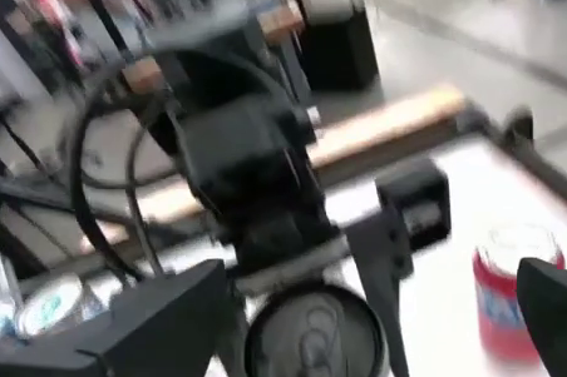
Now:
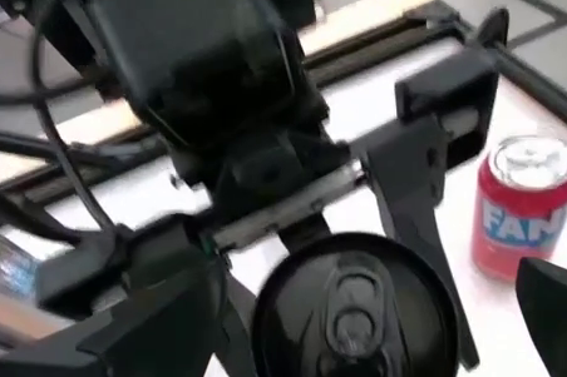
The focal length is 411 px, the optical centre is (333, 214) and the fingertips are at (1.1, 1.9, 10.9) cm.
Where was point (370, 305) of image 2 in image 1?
[326, 328]
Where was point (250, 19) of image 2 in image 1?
[266, 141]
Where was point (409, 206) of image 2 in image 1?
[373, 271]
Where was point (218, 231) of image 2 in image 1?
[239, 280]
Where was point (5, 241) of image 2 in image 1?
[89, 290]
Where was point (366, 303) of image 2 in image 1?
[324, 327]
